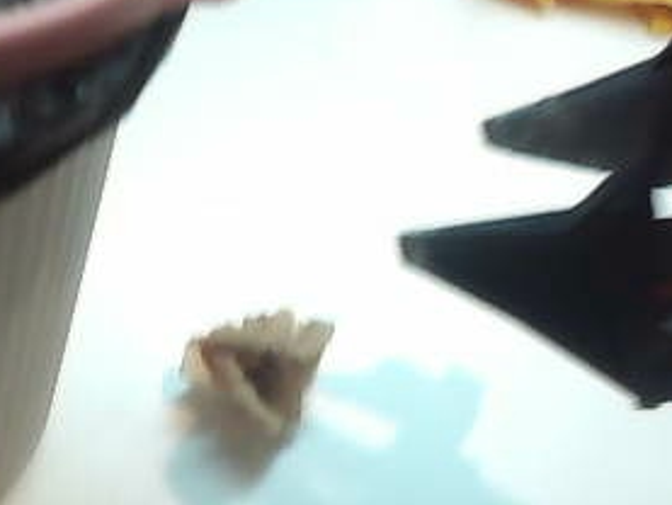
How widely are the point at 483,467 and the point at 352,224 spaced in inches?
6.10

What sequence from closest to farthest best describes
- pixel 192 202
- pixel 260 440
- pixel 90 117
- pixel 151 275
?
pixel 90 117 → pixel 260 440 → pixel 151 275 → pixel 192 202

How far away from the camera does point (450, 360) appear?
0.538m

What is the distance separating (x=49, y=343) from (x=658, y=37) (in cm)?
57.9

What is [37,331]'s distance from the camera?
1.118 feet

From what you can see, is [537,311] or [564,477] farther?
[564,477]

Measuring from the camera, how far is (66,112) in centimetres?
22.4

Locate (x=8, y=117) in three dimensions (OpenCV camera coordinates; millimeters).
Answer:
(-65, -27, 214)

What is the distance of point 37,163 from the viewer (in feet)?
0.755

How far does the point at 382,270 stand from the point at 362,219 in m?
0.038

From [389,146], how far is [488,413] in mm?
191

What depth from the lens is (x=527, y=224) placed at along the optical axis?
0.315 metres

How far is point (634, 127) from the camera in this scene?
377mm

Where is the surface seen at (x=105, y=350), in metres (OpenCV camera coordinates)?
(-0.103, 0.044, 0.486)

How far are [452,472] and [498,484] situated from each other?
0.81 inches

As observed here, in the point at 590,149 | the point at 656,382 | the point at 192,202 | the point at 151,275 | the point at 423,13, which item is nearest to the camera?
the point at 656,382

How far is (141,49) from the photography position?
0.245 m

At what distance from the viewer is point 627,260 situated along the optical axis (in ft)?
0.963

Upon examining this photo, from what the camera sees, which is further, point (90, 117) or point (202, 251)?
point (202, 251)

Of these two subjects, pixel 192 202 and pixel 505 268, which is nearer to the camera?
pixel 505 268

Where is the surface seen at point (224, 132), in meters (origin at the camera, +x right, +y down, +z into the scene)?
(-0.063, -0.068, 0.620)

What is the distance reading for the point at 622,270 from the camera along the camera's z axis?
0.298 meters

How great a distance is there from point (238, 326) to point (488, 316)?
14.8 cm
